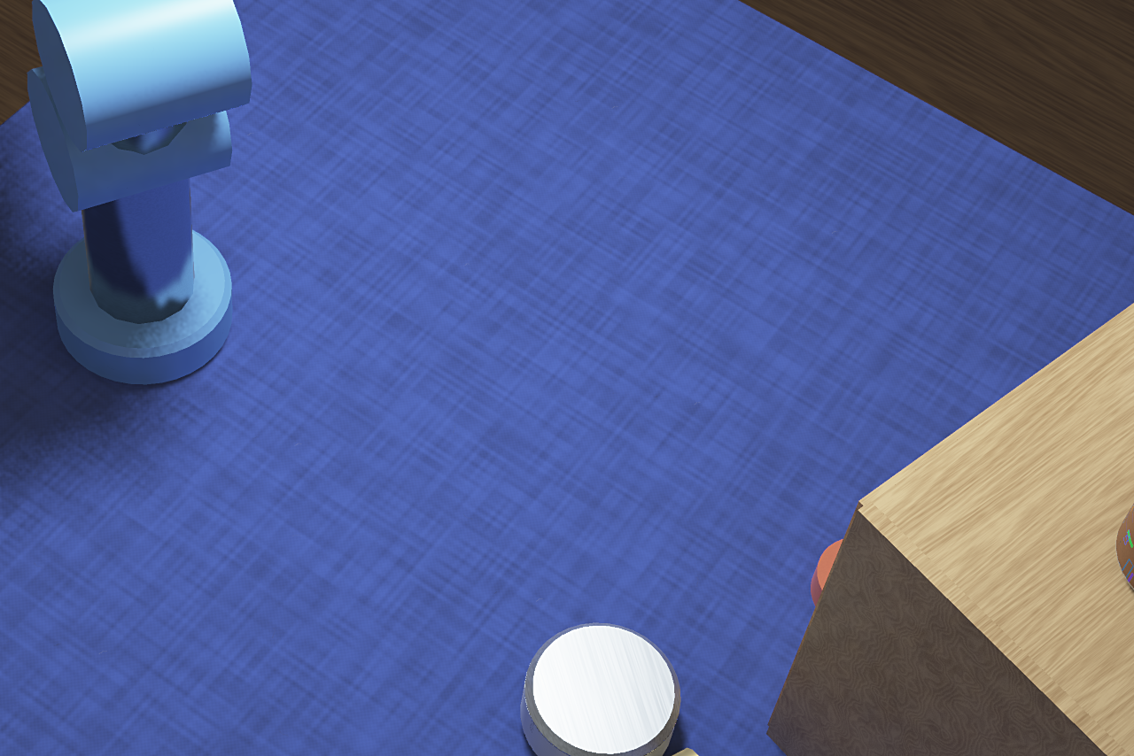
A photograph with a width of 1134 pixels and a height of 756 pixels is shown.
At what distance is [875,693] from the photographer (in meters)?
1.091

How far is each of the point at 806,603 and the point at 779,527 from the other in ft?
0.172

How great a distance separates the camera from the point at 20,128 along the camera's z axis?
140.3cm

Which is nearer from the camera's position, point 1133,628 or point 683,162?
point 1133,628

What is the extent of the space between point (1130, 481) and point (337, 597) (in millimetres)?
446

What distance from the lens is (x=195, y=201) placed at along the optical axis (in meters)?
1.384

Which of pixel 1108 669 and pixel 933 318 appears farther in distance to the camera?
pixel 933 318

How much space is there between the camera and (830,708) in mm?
1136

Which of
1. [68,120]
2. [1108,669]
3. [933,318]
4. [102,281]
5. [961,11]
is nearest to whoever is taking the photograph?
[1108,669]

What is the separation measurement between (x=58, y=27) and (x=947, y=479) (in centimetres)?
47.9

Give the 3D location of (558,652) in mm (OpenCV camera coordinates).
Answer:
(-5, 149, 1185)

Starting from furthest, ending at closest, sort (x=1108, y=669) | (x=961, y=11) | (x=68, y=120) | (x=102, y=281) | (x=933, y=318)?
1. (x=961, y=11)
2. (x=933, y=318)
3. (x=102, y=281)
4. (x=68, y=120)
5. (x=1108, y=669)

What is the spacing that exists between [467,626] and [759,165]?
40.5 centimetres

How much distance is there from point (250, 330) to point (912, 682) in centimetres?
48.6

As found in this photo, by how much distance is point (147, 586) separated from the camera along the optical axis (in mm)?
1220

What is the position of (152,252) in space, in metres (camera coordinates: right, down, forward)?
(-0.234, -0.071, 1.231)

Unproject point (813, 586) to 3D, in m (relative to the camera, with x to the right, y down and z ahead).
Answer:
(0.142, 0.120, 1.258)

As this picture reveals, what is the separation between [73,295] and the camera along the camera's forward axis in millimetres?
1288

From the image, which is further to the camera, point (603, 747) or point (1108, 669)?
point (603, 747)

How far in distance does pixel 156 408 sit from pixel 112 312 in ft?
0.203

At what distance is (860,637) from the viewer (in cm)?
107.6

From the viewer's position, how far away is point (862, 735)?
1123 millimetres

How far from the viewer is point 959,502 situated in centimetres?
102.9
